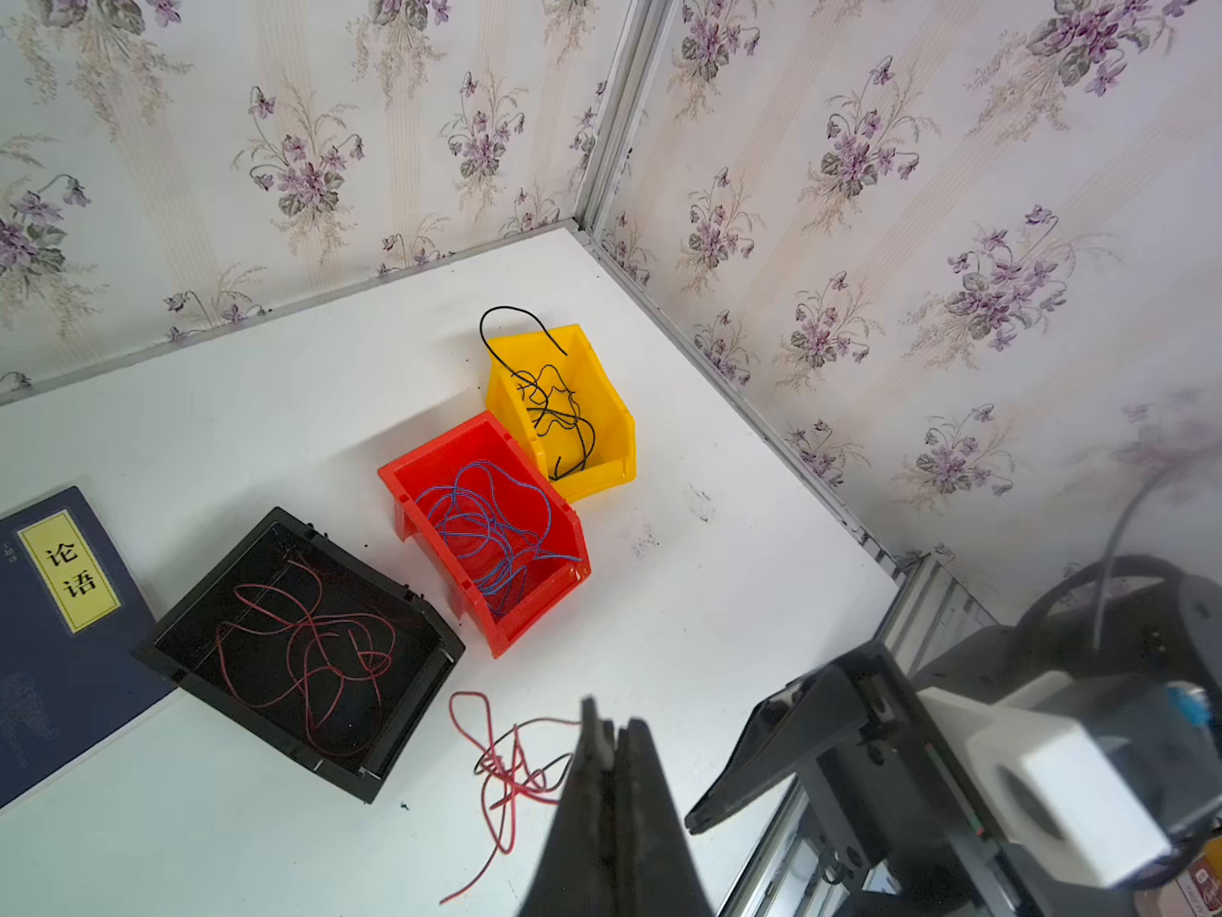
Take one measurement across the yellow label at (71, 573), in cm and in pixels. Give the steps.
Actual size: about 9.0 cm
Edges: (42, 520), (97, 619)
Apparent size = sqrt((97 - 42)^2 + (619 - 520)^2) = 113 px
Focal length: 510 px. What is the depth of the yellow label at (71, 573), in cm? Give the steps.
Depth = focal length * actual size / apparent size = 510 * 9.0 / 113 = 40.6 cm
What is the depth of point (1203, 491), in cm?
53.2
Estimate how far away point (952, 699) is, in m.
0.19
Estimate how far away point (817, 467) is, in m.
0.81
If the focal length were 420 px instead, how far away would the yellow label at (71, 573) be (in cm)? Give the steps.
Depth = focal length * actual size / apparent size = 420 * 9.0 / 113 = 33.5 cm
